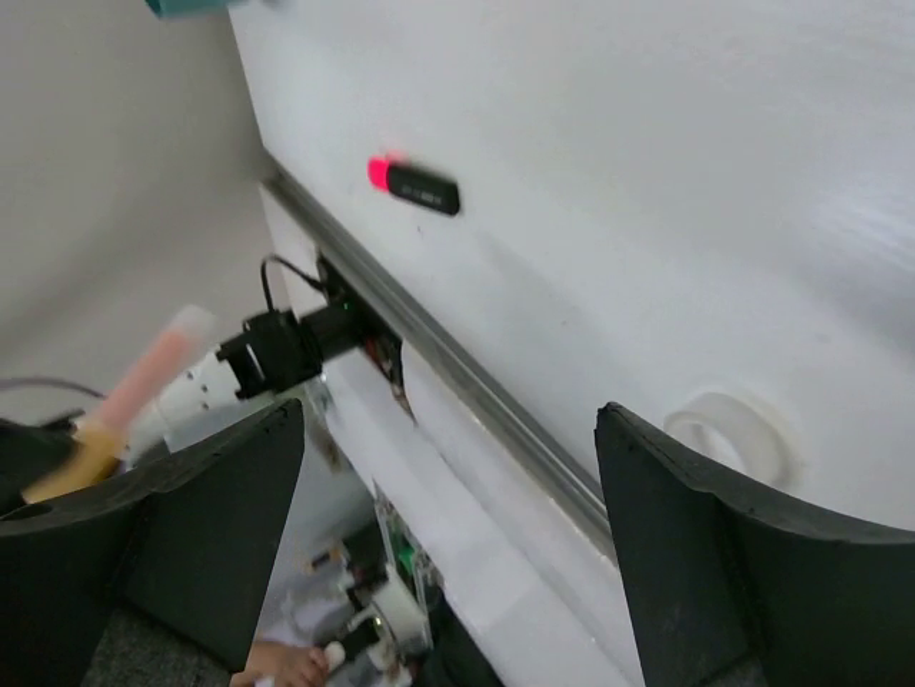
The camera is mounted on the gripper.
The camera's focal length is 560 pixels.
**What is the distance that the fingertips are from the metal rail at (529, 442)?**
30.8 centimetres

